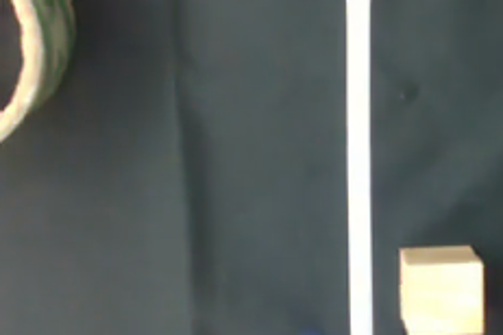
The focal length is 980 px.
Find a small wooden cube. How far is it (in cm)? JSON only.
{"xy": [443, 270], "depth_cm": 38.8}
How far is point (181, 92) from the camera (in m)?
0.401
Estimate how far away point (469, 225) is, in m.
0.415
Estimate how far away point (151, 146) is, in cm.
40.1
